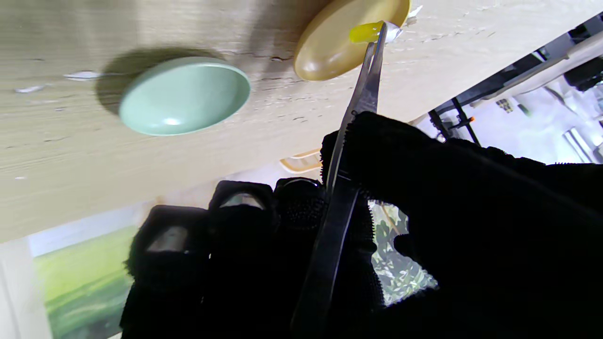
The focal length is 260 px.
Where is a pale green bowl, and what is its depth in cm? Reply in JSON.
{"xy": [191, 91], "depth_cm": 21.1}
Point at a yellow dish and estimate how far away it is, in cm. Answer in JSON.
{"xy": [327, 54], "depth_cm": 23.2}
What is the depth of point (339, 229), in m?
0.086
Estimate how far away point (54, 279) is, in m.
0.429
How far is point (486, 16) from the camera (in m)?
0.308
